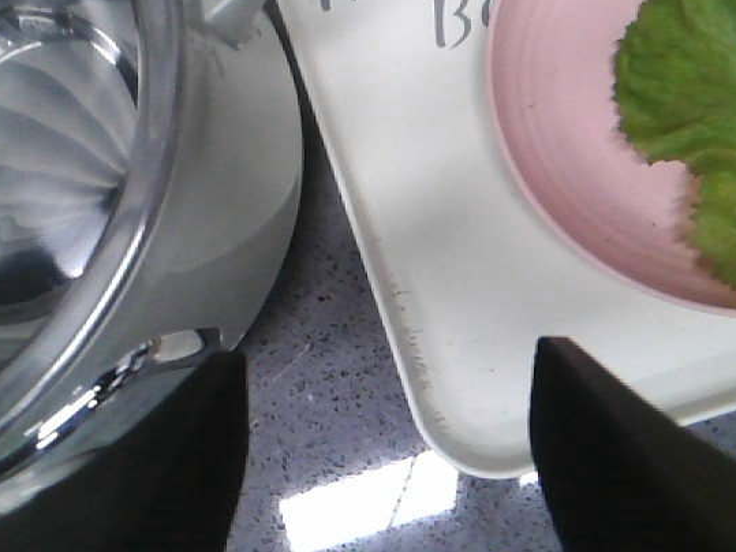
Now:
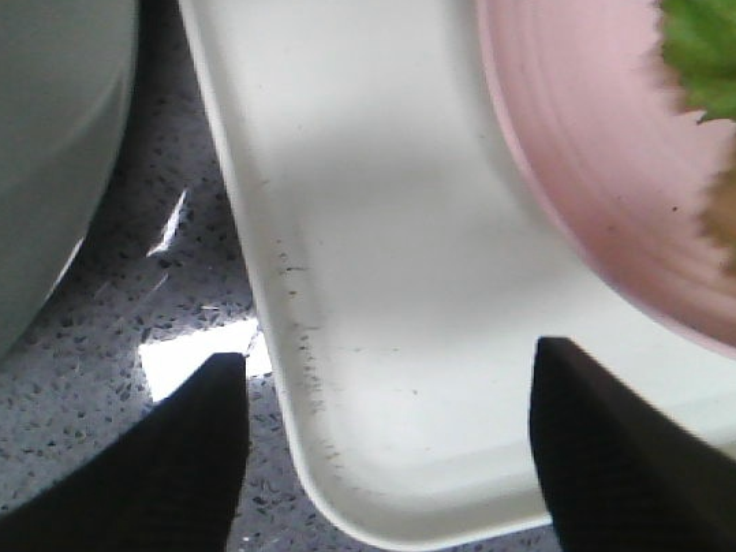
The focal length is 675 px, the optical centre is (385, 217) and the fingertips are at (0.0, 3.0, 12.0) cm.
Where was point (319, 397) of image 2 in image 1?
[426, 378]
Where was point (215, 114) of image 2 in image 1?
[346, 199]
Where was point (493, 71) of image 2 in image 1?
[509, 151]
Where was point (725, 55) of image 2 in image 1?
[662, 121]
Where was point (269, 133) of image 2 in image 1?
[379, 207]
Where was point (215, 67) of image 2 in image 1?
[345, 172]
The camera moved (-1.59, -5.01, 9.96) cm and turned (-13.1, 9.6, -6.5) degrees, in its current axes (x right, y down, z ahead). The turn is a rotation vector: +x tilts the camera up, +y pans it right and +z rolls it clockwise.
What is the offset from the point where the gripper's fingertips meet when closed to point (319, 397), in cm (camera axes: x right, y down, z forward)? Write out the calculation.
Same point in image 1: (426, 378)
Lens distortion: small
Corrected for the turn = (426, 378) rotated by (13.1, -9.6, 6.5) degrees = (303, 218)
Shift in y = 218 - 397 = -179 px
Pixels from centre = 218 - 217 = 1 px
Depth = (focal length × move down - pixels from centre × move ahead) / shift = (675 × (-5.01) - 1 × 9.96) / (-179) = (-3381.75 - 9.96) / (-179) = -3391.71 / (-179) = 18.9 cm
Right of the camera = (x - centre x) × depth / focal length = (319 - 385) × 18.9 / 675 = -1.8 cm
Down from the camera = (y - centre y) × depth / focal length = (397 - 217) × 18.9 / 675 = 5.0 cm
From the fingertips = (right, down, depth) - fingertips = (-1.8, 5.0, 18.9) - (0.0, 3.0, 12.0) = (-1.8, 2.0, 6.9) cm
Between the fingers? no
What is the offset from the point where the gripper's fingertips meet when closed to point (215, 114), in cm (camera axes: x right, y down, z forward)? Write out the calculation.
Same point in image 1: (346, 199)
Lens distortion: small
Corrected for the turn = (346, 199) rotated by (13.1, -9.6, 6.5) degrees = (238, 27)
Shift in y = 27 - 114 = -87 px
Pixels from centre = 27 - 217 = -190 px
Depth = (focal length × move down - pixels from centre × move ahead) / shift = (675 × (-5.01) - (-190) × 9.96) / (-87) = (-3381.75 - (-1892.4)) / (-87) = -1489.35 / (-87) = 17.1 cm
Right of the camera = (x - centre x) × depth / focal length = (215 - 385) × 17.1 / 675 = -4.3 cm
Down from the camera = (y - centre y) × depth / focal length = (114 - 217) × 17.1 / 675 = -2.6 cm
From the fingertips = (right, down, depth) - fingertips = (-4.3, -2.6, 17.1) - (0.0, 3.0, 12.0) = (-4.3, -5.6, 5.1) cm
Between the fingers? no
